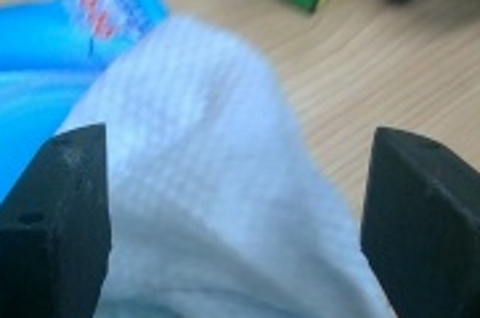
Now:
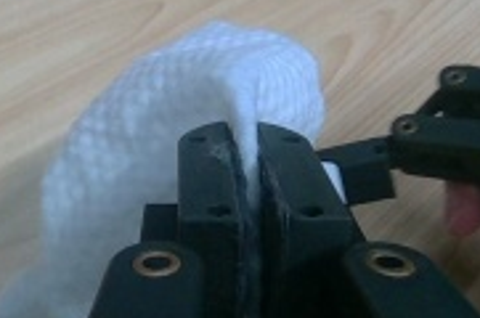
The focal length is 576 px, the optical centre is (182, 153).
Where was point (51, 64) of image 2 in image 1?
out of view
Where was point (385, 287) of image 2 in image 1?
on the gripper
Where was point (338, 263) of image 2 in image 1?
on the gripper
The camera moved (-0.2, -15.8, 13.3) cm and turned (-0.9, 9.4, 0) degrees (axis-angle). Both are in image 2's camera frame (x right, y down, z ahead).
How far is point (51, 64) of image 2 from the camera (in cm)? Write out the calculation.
Match in image 1: out of view, so can't triangulate
Estimated depth: about 23.0 cm
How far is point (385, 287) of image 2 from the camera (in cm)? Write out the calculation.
Match in image 1: it moves with the camera, so can't triangulate
Estimated depth: about 6.7 cm
